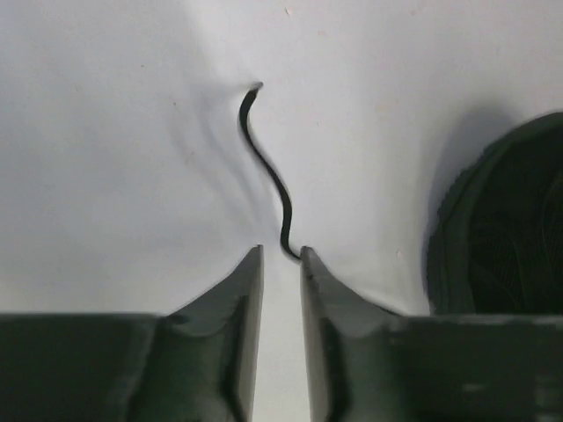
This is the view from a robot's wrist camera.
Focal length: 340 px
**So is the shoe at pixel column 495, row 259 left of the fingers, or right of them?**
right

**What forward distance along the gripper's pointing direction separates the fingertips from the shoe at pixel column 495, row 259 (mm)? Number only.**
9

